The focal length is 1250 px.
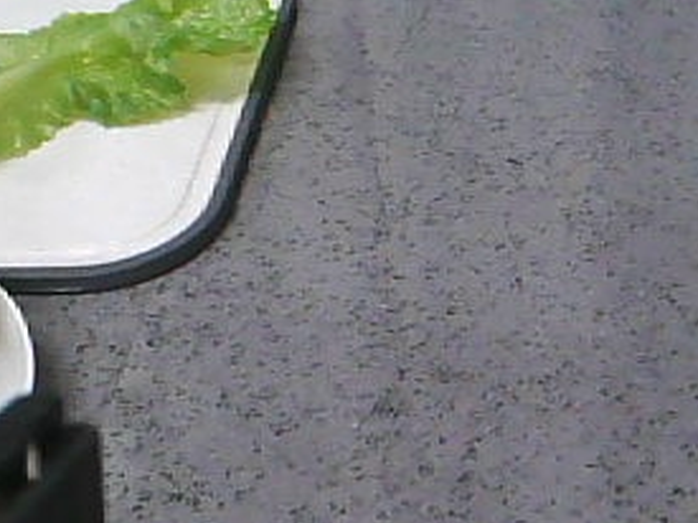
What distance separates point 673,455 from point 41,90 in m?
0.294

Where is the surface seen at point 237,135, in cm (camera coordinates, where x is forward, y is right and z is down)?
(49.1, -4.4, -4.9)

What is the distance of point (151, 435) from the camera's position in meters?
0.377

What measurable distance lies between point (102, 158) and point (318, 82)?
10.0 cm

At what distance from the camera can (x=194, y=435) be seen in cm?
37.5

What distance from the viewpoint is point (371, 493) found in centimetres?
35.1

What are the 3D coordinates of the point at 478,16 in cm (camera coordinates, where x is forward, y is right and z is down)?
(56.6, 6.0, -11.3)

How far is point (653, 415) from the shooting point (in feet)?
1.189

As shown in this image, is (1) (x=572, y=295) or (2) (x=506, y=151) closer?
(1) (x=572, y=295)

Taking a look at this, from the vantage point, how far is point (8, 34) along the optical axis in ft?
1.782

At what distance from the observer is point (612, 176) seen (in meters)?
0.456

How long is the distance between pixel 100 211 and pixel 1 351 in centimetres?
8.9

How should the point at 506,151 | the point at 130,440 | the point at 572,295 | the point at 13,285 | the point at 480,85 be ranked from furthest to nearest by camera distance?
the point at 480,85, the point at 506,151, the point at 13,285, the point at 572,295, the point at 130,440

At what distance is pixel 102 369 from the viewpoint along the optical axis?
40.1 cm

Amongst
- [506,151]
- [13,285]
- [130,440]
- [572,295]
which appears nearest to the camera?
[130,440]

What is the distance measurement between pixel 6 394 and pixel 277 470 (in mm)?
83

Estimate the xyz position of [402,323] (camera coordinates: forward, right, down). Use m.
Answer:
(0.404, 0.017, 0.020)

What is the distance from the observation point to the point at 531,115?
49.5 centimetres

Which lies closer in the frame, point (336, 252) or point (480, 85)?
point (336, 252)

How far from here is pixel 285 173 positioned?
0.480 m

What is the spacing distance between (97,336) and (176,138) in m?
0.109

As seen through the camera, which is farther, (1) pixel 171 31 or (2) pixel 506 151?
(1) pixel 171 31

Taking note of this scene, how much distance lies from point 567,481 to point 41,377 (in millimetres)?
167
